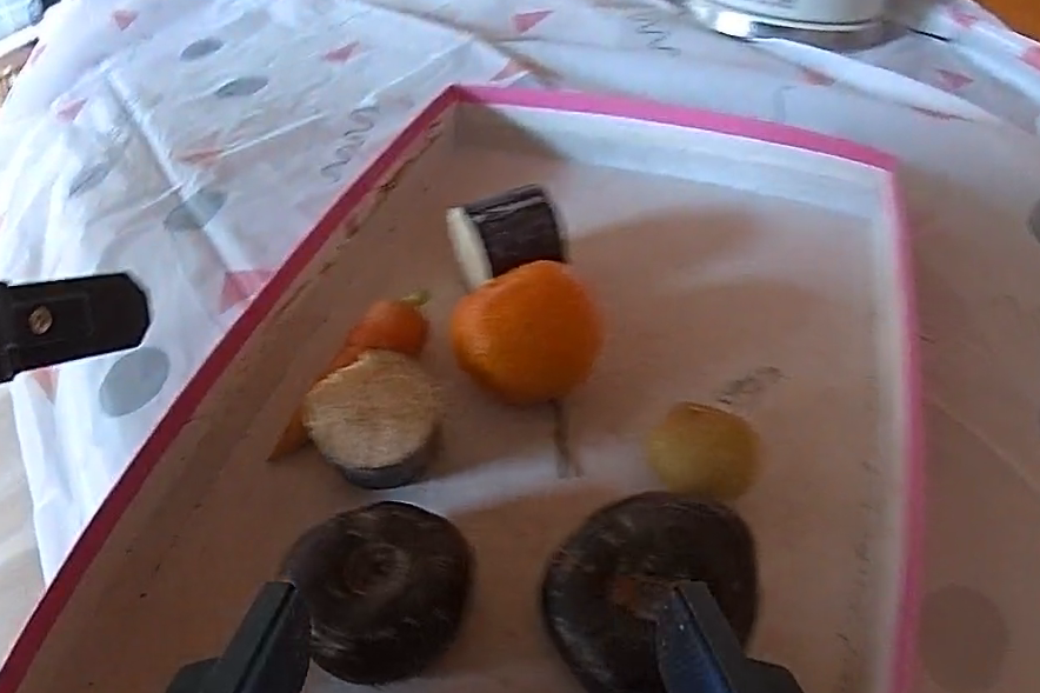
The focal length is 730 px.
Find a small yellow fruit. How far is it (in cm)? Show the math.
Position in the image: (704, 453)
Edges: (645, 441), (758, 460)
Apparent size = sqrt((758 - 645)^2 + (460 - 441)^2) = 115 px
Real size: about 2.9 cm
Distance = focal length * real size / apparent size = 730 * 2.9 / 115 = 18.4 cm
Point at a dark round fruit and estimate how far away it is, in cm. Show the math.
Position in the image: (612, 575)
Edges: (569, 666), (738, 515)
Apparent size = sqrt((738 - 569)^2 + (666 - 515)^2) = 227 px
Real size: about 4.7 cm
Distance = focal length * real size / apparent size = 730 * 4.7 / 227 = 15.1 cm
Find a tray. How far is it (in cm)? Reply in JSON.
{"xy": [742, 257], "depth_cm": 24.4}
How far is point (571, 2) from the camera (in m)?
0.41
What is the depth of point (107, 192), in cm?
33.0
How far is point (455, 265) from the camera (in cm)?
25.3
